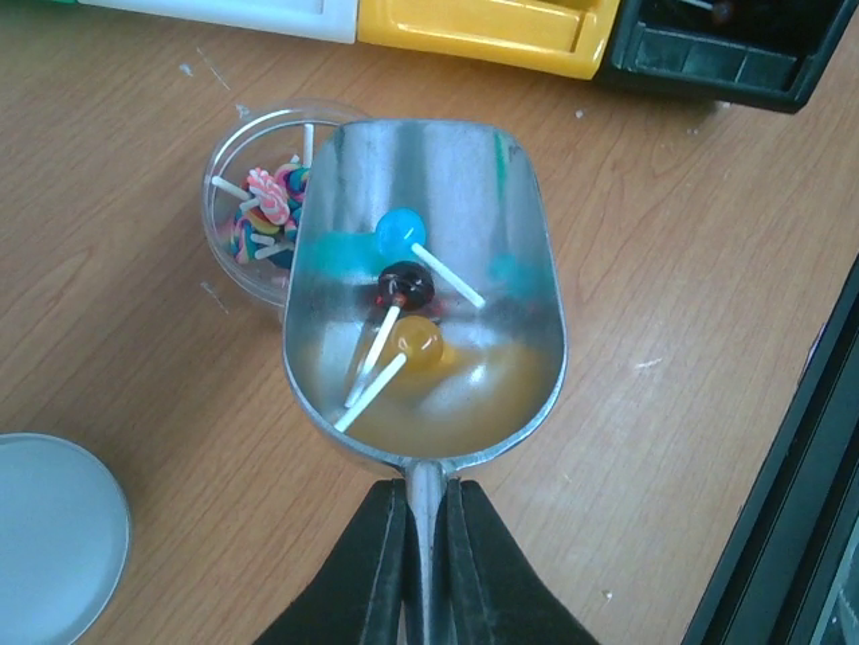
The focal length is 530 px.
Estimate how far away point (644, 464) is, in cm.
25.8
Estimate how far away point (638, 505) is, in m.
0.25
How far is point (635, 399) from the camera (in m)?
0.27
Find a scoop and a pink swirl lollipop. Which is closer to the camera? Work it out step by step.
Scoop: pixel (463, 175), depth ≈ 14.0 cm
Pink swirl lollipop: pixel (270, 194), depth ≈ 21.5 cm
Depths: 14.0 < 21.5
Closer: scoop
